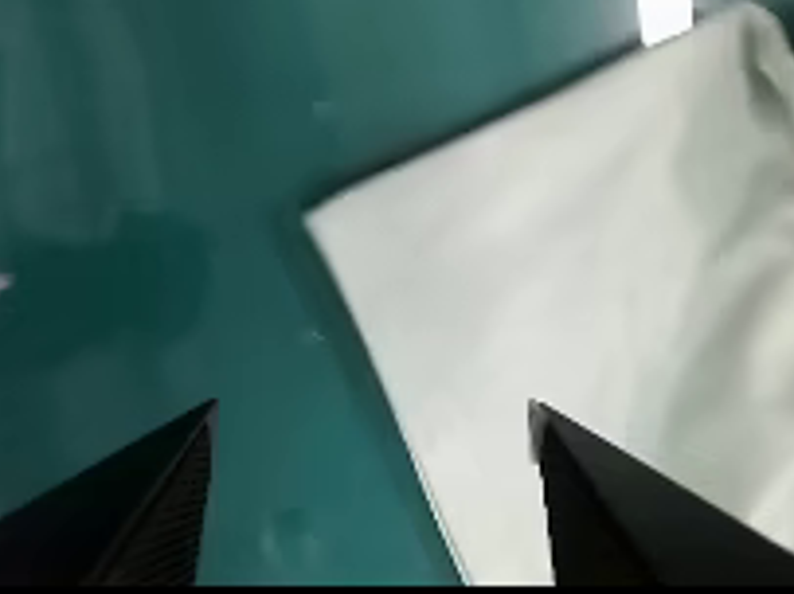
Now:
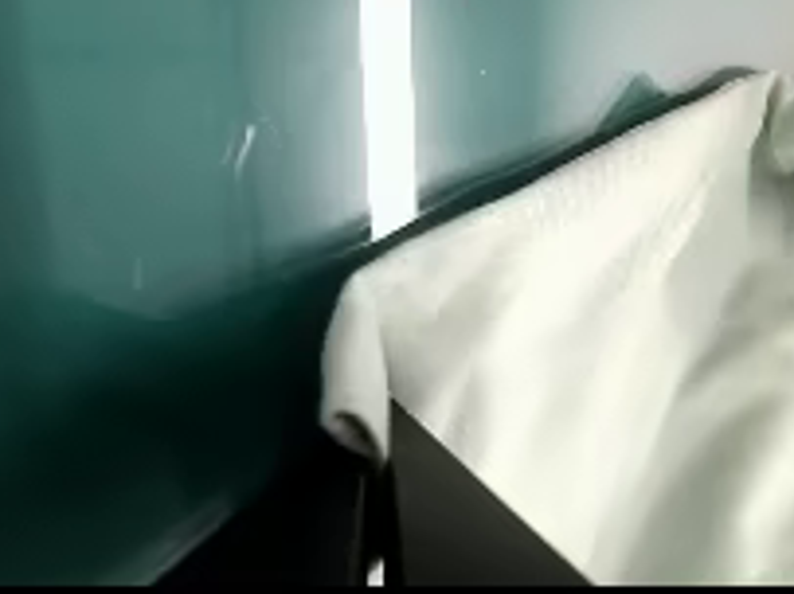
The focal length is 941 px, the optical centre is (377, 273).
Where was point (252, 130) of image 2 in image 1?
[315, 104]
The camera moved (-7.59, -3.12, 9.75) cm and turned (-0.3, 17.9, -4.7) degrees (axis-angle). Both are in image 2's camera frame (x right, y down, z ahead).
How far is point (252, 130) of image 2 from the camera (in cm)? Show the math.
Match in image 1: (315, 104)
Lens distortion: small
With the camera's turn undone = (315, 104) rotated by (0.3, -17.9, 4.7) degrees = (19, 69)
Shift in x = 19 - 252 = -233 px
Pixels from centre = 19 - 377 = -358 px
Depth = (focal length * move right - pixels from centre * move ahead) / shift = (941 * (-7.59) - (-358) * 9.75) / (-233) = (-7142.19 - (-3490.5)) / (-233) = -3651.69 / (-233) = 15.7 cm
